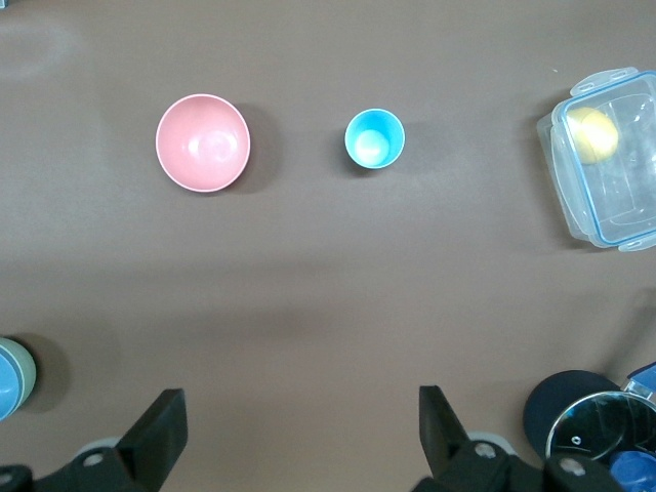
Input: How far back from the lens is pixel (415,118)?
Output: Somewhere near 0.588 metres.
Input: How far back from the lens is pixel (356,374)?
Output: Somewhere near 0.632 metres.
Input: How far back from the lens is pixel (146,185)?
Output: Somewhere near 0.619 metres.
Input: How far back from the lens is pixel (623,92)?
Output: Somewhere near 0.539 metres.
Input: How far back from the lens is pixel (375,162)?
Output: Somewhere near 0.589 metres.
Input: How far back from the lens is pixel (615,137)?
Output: Somewhere near 0.539 metres.
